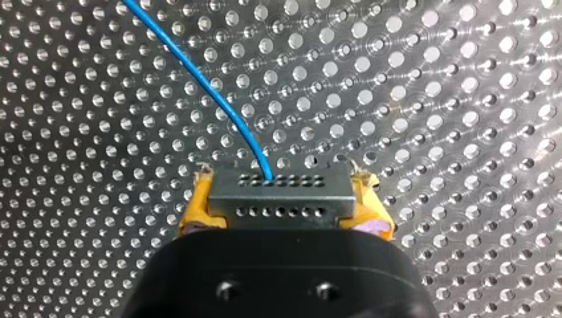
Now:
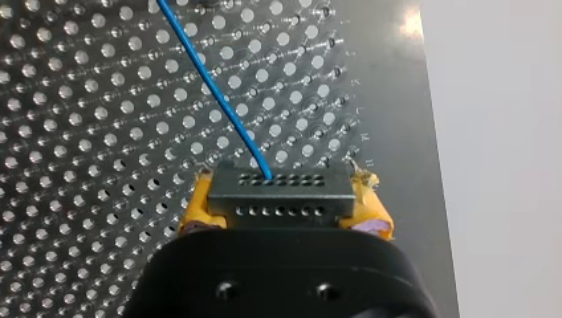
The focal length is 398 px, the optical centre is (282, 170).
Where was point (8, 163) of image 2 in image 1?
[397, 156]
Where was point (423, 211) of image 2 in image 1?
out of view
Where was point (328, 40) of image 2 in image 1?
out of view
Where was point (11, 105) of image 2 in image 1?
[428, 88]
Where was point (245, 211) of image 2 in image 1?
moved
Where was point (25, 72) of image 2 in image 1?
[464, 49]
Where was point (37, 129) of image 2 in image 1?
[452, 121]
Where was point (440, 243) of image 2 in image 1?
out of view
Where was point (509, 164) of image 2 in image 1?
out of view
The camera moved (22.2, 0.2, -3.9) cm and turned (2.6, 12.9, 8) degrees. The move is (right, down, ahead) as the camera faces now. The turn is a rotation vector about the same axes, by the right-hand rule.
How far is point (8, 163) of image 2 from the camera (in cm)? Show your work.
In image 1: (397, 156)
Lens distortion: small
With the camera's turn undone = (397, 156) rotated by (-2.6, -12.9, -8) degrees = (303, 165)
Disparity in x = 303 - 8 = 295 px
Pixels from centre = 303 - 282 = 21 px
Depth = (focal length * move right - pixels from centre * move ahead) / disparity = (398 * 22.2 - 21 * (-3.9)) / 295 = (8835.6 - (-81.9)) / 295 = 8917.5 / 295 = 30.2 cm
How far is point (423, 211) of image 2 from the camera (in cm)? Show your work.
In image 1: out of view, so can't triangulate
Depth by eye: about 33.3 cm
